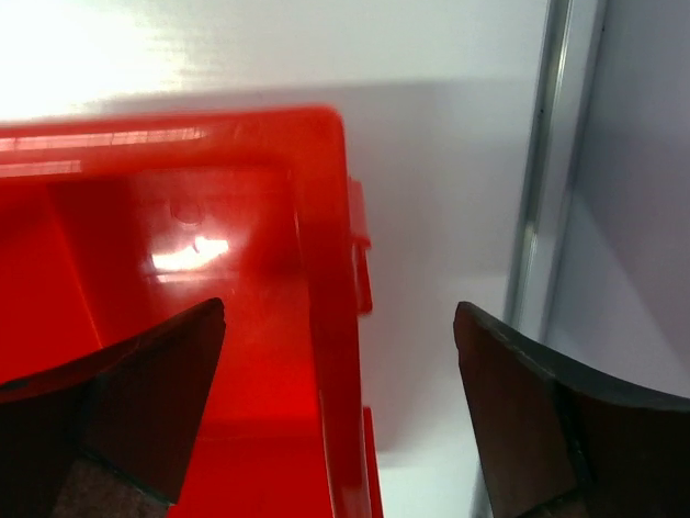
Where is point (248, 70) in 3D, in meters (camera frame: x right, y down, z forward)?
(-0.030, -0.059, 0.136)

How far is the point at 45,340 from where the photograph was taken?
6.76 inches

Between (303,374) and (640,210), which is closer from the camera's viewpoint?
(640,210)

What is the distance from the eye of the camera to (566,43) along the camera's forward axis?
0.14 metres

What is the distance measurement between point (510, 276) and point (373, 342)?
0.06 metres

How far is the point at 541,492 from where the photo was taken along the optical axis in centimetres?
7.9

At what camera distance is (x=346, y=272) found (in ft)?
0.33

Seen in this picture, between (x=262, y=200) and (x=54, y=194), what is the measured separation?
7.4 cm

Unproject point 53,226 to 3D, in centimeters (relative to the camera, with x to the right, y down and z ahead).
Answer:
(-10.8, -1.2, 16.0)

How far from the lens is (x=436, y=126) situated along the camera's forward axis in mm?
143

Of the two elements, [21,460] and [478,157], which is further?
[478,157]

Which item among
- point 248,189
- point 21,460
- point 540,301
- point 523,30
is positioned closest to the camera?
point 21,460

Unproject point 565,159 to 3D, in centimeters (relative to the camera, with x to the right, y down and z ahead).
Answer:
(8.3, -3.7, 15.9)

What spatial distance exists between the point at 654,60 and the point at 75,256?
212mm

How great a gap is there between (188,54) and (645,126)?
147mm

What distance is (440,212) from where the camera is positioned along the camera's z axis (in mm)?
156

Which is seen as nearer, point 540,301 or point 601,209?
point 601,209

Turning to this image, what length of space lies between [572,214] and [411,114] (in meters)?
0.08

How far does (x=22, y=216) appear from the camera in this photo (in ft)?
0.50

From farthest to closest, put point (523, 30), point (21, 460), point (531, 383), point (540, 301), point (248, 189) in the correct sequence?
point (540, 301)
point (248, 189)
point (523, 30)
point (531, 383)
point (21, 460)

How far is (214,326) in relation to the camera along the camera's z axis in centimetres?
14.1

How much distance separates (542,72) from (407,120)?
47 millimetres

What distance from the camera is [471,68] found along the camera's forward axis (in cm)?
13.3
